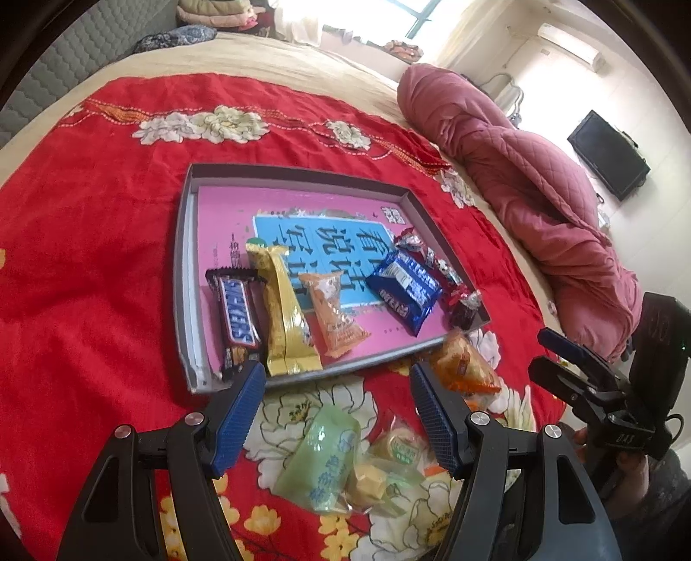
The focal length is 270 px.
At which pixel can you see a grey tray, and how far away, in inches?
(182,268), 6.9 inches

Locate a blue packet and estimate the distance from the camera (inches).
(404,291), 9.7 inches

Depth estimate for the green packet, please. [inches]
Approximately 6.1 inches.

